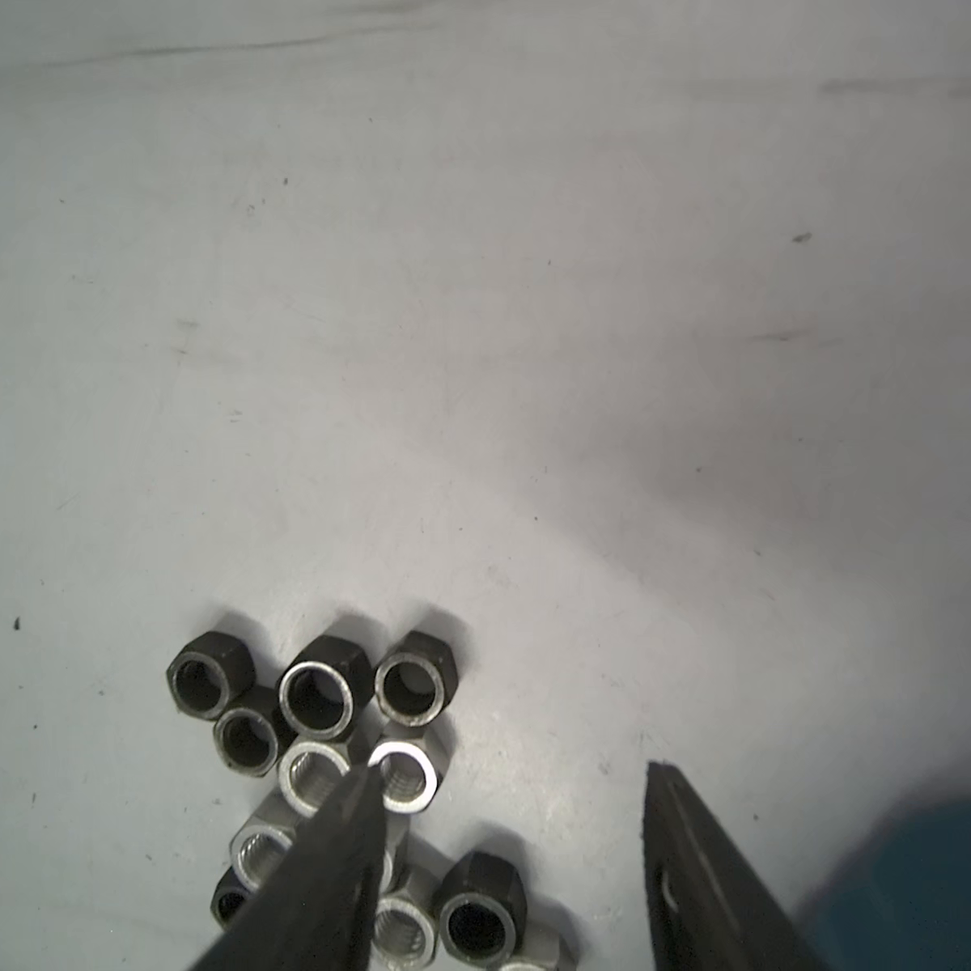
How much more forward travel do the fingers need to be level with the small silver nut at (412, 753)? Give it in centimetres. 4.3 cm
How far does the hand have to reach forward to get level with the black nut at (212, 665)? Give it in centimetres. 5.5 cm
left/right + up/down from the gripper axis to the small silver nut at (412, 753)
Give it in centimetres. left: 3.1 cm, down: 4.4 cm
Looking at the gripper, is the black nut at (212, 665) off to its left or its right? left
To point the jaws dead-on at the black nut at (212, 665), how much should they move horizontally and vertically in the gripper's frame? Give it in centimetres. left: 8.9 cm, down: 2.5 cm
